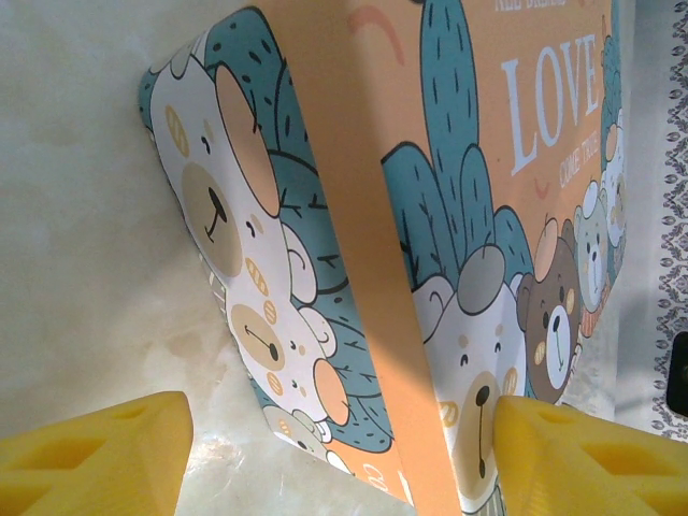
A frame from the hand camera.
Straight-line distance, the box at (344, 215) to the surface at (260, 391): 8.3 cm.
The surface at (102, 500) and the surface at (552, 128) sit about 12.4 cm from each other.
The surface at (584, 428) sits 7.4 cm from the camera.
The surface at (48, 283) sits 9.3 cm from the camera.
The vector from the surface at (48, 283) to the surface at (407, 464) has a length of 8.7 cm.
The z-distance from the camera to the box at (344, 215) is 6.8 cm.
